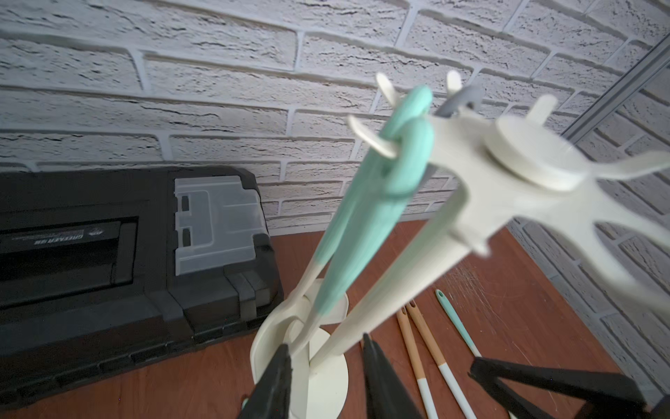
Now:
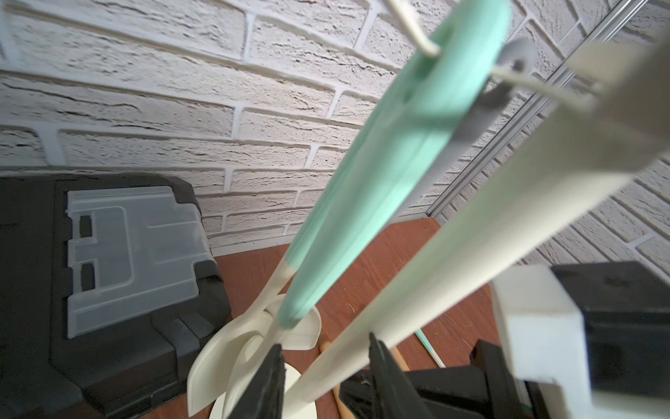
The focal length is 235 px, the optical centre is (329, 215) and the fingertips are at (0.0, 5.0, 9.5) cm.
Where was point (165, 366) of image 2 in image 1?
[232, 308]
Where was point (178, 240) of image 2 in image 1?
[243, 216]
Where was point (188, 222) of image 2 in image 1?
[250, 204]
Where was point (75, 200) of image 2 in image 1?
[178, 185]
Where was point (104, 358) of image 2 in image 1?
[195, 292]
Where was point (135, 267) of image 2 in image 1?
[214, 234]
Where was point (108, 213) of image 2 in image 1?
[198, 195]
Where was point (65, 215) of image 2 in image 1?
[173, 195]
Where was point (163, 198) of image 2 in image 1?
[234, 185]
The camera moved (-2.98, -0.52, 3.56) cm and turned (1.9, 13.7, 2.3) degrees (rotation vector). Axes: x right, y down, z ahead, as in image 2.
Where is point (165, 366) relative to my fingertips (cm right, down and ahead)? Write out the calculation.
In image 1: (232, 308)
Lens distortion: small
Corrected for the turn = (232, 308) rotated by (-1.9, -13.7, -2.3) degrees = (160, 337)
Disparity in y = 337 - 366 = -29 px
Pixels from centre = 337 - 215 = 122 px
Depth = (focal length * move down - pixels from centre * move ahead) / disparity = (235 * (-0.52) - 122 * 3.56) / (-29) = (-122.2 - 434.32) / (-29) = -556.52 / (-29) = 19.2 cm
Right of the camera ≈ -13.5 cm
Down from the camera ≈ 11.5 cm
From the fingertips = (right, down, depth) - fingertips = (-13.5, 11.5, 19.2) - (0.0, 5.0, 9.5) = (-13.5, 6.5, 9.7) cm
If I closed now, would that point be between the fingertips? no
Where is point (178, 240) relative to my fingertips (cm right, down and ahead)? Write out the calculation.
In image 1: (243, 216)
Lens distortion: small, but non-square pixels can throw off triangulation
Estimated depth ≈ 22.6 cm
Right of the camera ≈ -14.6 cm
Down from the camera ≈ 2.1 cm
From the fingertips = (right, down, depth) - fingertips = (-14.6, 2.1, 22.6) - (0.0, 5.0, 9.5) = (-14.6, -2.9, 13.1) cm
If I closed now, would that point be between the fingertips? no
